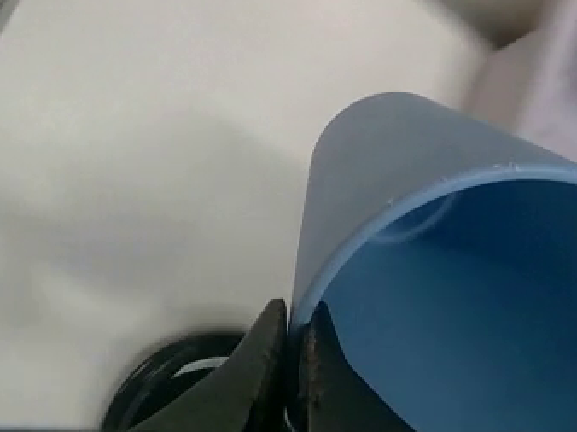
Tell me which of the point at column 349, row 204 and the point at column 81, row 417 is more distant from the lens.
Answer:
point at column 81, row 417
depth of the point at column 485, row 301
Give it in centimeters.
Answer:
20
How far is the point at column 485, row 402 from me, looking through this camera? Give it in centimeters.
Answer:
18
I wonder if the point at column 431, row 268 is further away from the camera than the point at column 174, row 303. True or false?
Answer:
False.
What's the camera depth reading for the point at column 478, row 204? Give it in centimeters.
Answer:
22
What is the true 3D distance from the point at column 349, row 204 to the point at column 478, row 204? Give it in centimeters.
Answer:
9
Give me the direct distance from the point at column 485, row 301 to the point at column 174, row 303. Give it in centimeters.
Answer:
26
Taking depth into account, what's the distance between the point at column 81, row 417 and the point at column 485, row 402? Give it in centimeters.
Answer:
29
